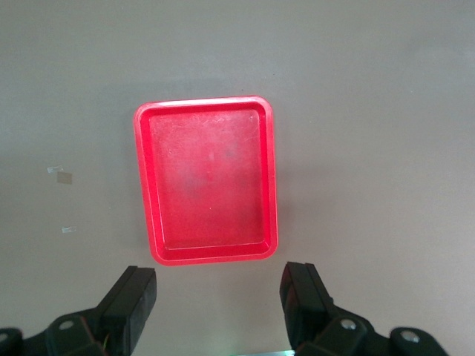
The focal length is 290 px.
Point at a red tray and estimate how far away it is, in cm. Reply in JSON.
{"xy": [205, 150], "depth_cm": 58.1}
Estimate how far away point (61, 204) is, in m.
0.60
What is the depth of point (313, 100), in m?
0.57
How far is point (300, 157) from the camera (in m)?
0.59
